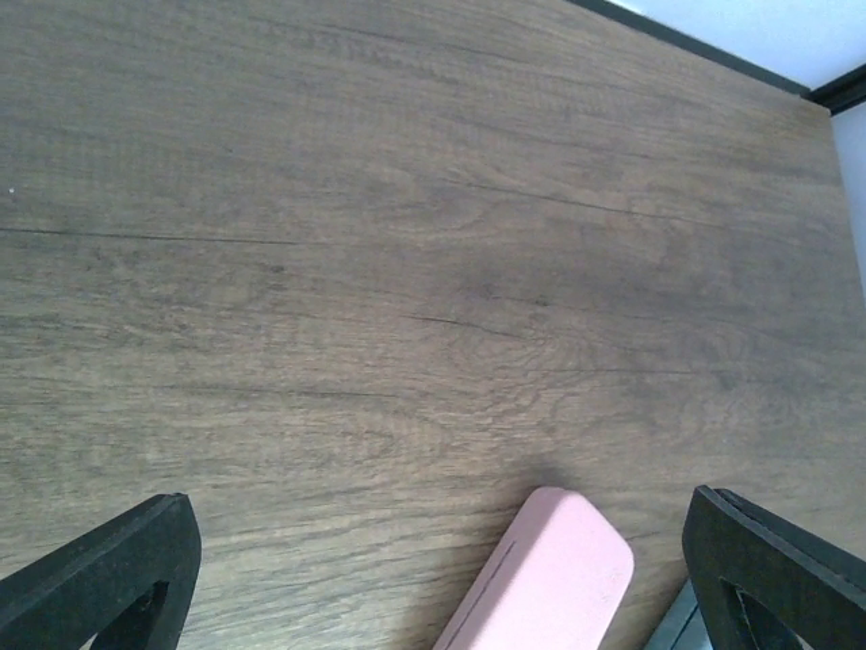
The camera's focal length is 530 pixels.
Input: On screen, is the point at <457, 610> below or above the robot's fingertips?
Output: Below
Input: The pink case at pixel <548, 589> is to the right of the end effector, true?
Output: Yes
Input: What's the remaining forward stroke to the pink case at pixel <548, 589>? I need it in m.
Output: 0.121 metres
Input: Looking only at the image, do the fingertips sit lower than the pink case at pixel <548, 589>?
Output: No
